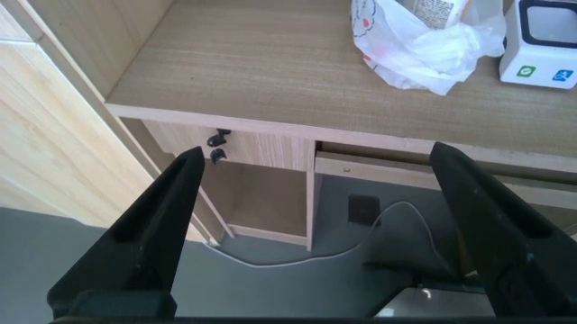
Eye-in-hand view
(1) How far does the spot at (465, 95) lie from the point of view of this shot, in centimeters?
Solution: 40.1 cm
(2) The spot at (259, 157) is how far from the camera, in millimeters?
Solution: 487 mm
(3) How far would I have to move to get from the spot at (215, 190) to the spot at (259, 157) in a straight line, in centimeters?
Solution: 31.6 cm
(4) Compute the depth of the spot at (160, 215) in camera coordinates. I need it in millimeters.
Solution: 90 mm
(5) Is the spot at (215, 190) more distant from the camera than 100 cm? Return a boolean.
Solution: False
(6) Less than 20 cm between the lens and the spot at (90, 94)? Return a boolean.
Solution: False
